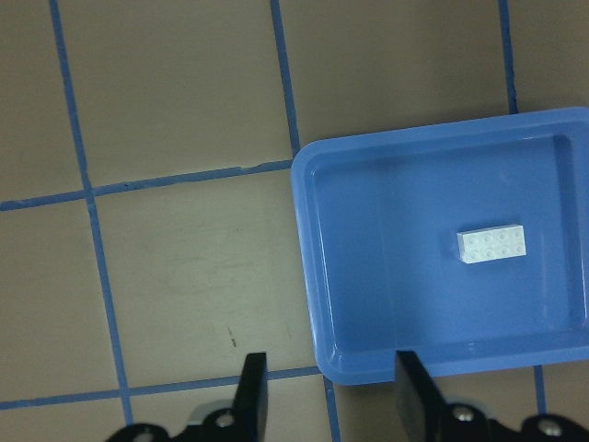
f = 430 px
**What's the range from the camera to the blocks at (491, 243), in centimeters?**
45.4 centimeters

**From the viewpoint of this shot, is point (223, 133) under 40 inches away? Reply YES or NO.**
YES

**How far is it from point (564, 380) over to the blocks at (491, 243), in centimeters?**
18.9 centimeters

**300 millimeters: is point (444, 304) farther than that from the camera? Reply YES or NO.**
YES

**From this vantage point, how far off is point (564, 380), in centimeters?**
48.6 centimeters

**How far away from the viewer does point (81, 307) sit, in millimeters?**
498 millimeters

